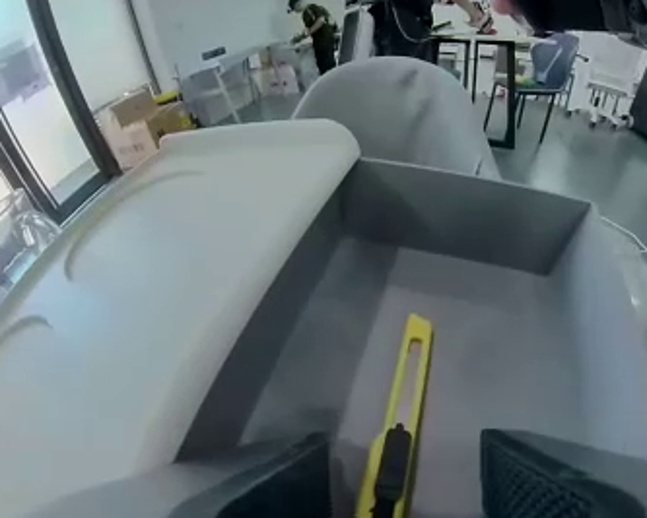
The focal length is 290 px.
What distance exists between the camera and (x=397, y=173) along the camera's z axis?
0.154m

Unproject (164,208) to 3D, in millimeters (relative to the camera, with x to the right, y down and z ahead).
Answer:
(-79, -25, 145)

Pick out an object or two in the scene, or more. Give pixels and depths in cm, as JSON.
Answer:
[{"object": "box floor", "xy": [523, 321], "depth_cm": 11.6}, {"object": "knife", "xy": [405, 400], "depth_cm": 10.9}]

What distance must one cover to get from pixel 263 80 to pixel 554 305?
465.0 cm

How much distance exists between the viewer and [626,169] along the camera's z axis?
1.392 metres

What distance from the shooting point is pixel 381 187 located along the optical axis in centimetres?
16.2

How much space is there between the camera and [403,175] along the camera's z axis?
153mm

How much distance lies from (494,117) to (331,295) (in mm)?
2643

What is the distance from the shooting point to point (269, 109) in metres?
3.415

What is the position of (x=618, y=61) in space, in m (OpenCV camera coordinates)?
(2.615, -2.080, 1.660)

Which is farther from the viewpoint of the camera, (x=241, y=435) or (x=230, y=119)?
(x=230, y=119)

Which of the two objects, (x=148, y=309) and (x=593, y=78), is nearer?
(x=148, y=309)

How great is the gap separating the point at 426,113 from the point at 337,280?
0.375 meters

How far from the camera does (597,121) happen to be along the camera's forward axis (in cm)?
201.4

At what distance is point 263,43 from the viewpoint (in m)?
3.765

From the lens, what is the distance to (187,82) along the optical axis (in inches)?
111.24

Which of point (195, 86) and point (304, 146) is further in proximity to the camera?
point (195, 86)

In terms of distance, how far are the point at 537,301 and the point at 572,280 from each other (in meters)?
0.021
